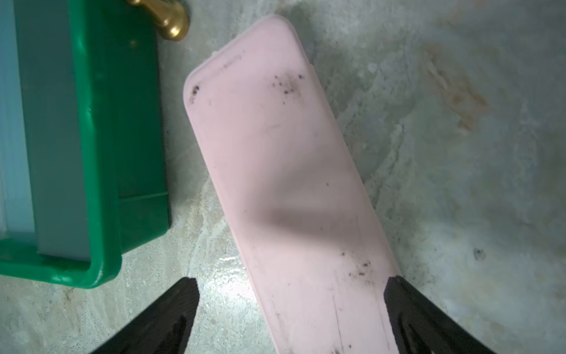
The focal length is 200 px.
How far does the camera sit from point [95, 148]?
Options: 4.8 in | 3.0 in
4.8 in
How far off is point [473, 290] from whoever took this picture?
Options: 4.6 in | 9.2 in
4.6 in
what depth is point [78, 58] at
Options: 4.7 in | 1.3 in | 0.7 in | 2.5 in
4.7 in
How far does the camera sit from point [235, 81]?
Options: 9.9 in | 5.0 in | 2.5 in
5.0 in
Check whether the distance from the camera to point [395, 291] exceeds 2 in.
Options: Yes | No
Yes
